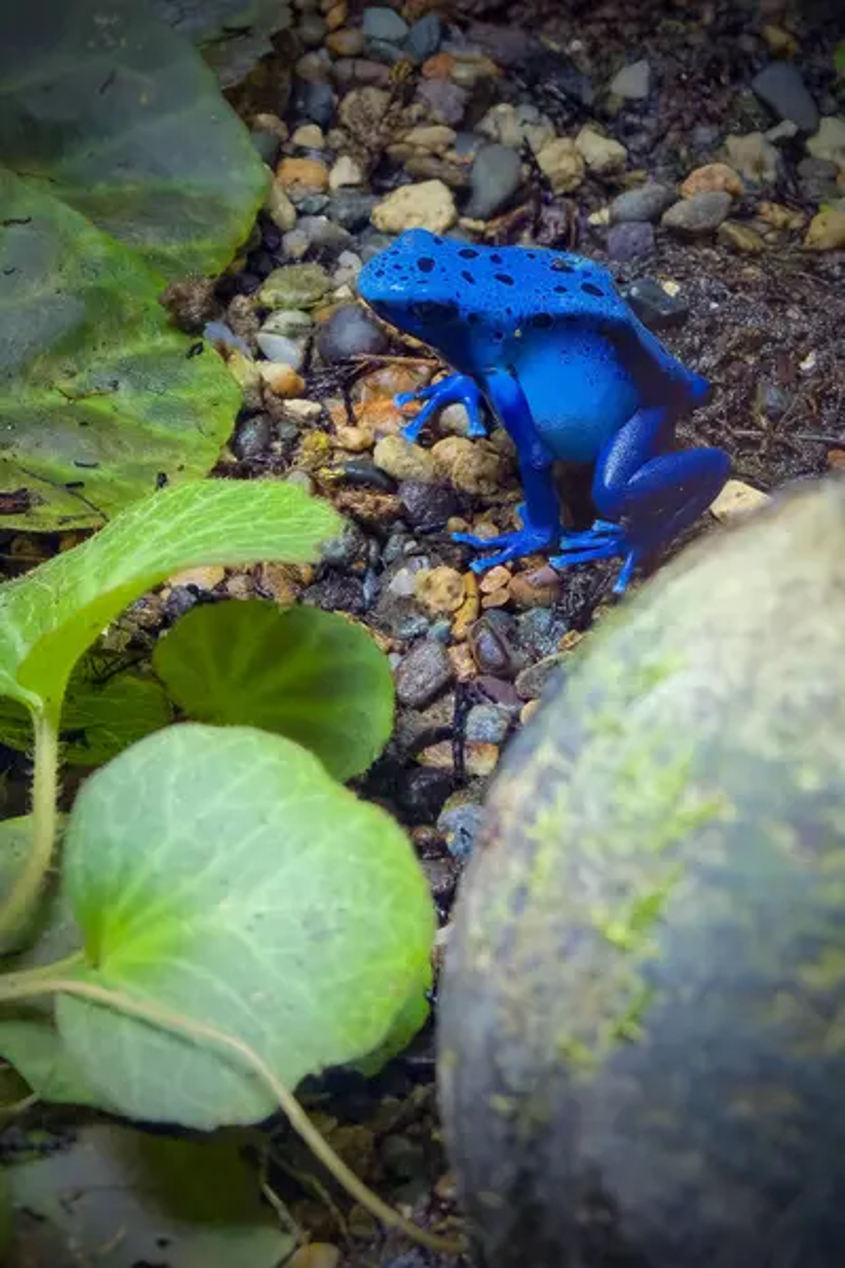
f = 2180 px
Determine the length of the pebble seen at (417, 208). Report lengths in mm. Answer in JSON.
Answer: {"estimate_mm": 10}
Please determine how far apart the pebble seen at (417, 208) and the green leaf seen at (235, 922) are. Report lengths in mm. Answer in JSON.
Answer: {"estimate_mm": 125}
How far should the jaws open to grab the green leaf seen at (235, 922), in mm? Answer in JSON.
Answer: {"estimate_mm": 31}
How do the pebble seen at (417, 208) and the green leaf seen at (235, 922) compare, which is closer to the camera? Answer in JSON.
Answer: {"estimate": "green leaf"}
